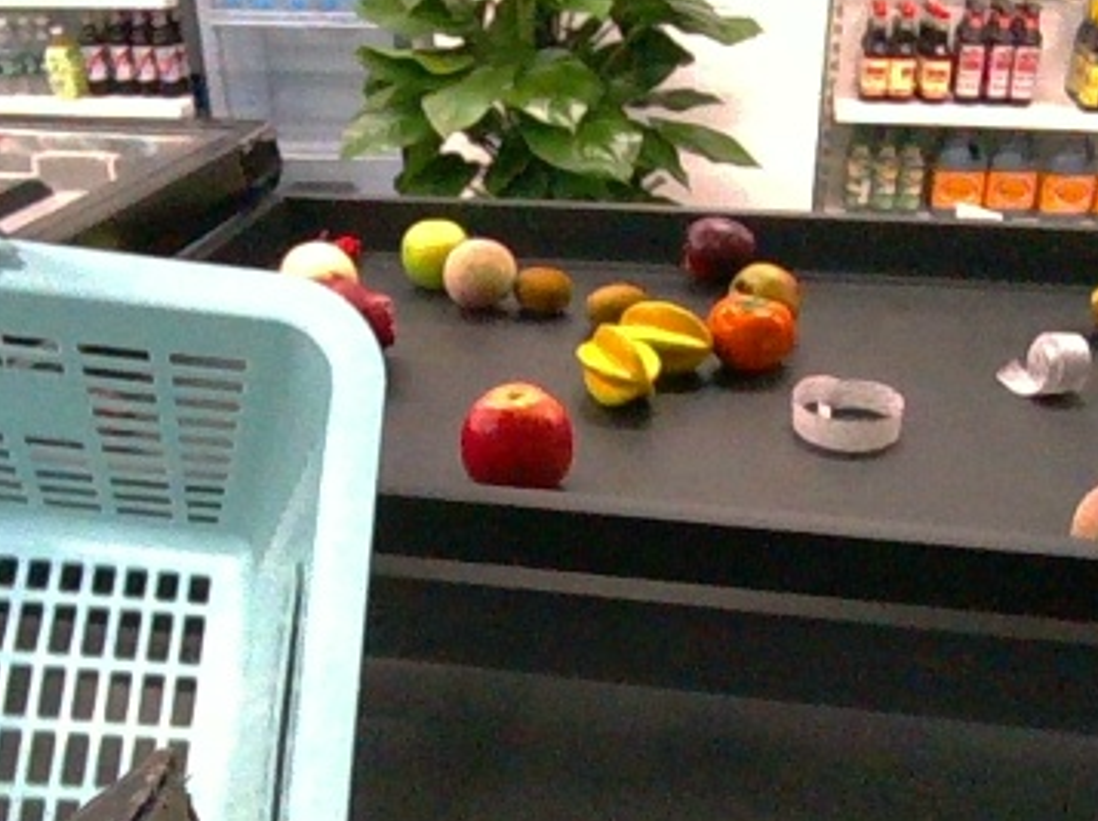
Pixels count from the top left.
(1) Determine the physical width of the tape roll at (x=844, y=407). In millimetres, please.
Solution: 99 mm
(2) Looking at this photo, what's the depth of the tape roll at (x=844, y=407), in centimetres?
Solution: 113.1 cm
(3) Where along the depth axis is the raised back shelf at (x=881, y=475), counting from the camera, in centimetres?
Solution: 104.7 cm
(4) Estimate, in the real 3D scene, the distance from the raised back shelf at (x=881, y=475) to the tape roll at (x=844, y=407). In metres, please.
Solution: 0.107 m
